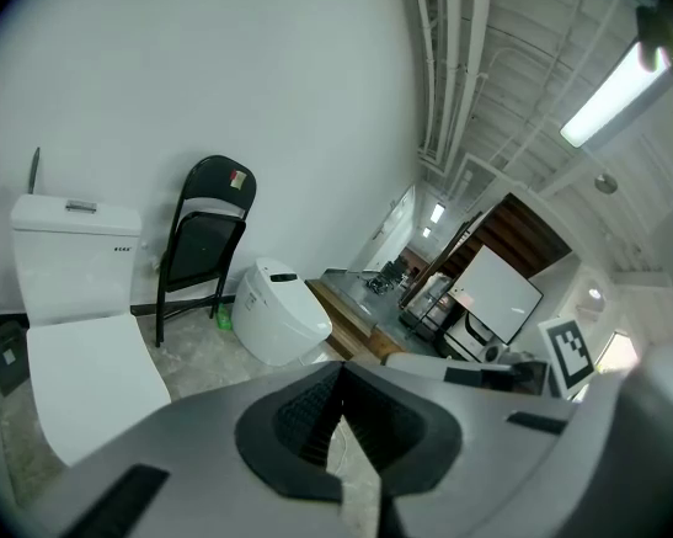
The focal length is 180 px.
Query: Okay, point column 199, row 377 versus point column 431, row 164: which one's closer to the camera? Reply in plain English.
Result: That's point column 199, row 377.
Query: Taking 0.8 m as the threshold, is point column 283, row 342 beyond it from the camera? Return a boolean.
Result: True
Query: Range to the chair at column 201, row 246, in m? Reply in plain English.
Result: Estimated at 0.8 m.
Query: I want to know how far point column 330, row 243 is from the camera. I need it in m. Reply in plain English.
Result: Estimated at 2.2 m.
Query: If I'm looking through this camera, how far away is point column 366, row 345, in m? Reply in plain English.
Result: That's 2.2 m.
Query: the depth at point column 484, row 271, in m? Reply in plain English.
Result: I'd say 2.3 m.
